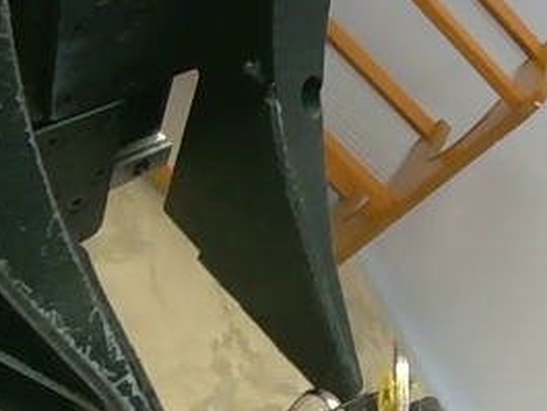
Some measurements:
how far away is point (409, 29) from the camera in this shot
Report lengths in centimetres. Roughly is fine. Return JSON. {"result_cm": 78}
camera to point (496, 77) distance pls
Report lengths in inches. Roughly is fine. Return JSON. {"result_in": 21}
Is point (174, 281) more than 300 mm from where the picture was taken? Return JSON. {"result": true}
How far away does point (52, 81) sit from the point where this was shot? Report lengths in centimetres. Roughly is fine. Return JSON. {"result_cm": 17}
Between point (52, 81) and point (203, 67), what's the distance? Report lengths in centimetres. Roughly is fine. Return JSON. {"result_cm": 4}
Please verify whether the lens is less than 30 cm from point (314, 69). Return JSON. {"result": true}
